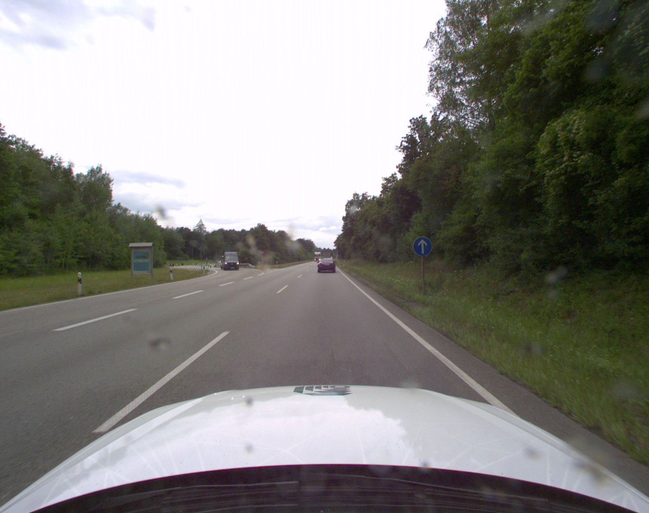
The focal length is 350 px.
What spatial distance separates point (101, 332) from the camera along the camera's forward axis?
7050 mm

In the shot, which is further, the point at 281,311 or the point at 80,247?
the point at 80,247

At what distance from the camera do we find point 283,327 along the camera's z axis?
729cm

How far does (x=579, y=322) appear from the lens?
23.9 feet

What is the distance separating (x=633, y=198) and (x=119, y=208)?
8592 centimetres

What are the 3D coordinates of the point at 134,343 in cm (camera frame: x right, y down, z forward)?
(-342, 154, 611)

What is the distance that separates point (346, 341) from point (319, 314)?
113 inches

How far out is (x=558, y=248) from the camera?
998 centimetres

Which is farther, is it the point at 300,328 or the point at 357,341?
the point at 300,328

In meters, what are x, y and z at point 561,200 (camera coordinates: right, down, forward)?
(6.21, -1.46, 9.21)

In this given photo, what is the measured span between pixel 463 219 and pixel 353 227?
144 ft

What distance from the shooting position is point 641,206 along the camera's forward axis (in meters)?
7.45

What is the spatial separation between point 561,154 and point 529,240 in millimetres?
2676

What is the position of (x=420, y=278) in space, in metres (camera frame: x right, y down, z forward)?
(5.49, 1.26, 19.97)

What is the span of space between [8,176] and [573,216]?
5025cm

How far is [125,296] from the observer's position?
13992 millimetres

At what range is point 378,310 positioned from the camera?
947 centimetres

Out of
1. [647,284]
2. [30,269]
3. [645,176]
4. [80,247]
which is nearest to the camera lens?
[645,176]

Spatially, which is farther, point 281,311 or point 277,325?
point 281,311

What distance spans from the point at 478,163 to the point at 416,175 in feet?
30.4

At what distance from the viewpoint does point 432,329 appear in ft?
22.7

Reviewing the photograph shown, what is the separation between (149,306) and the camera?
1094 cm

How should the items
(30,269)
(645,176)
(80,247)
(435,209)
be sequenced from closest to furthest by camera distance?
(645,176) < (435,209) < (30,269) < (80,247)
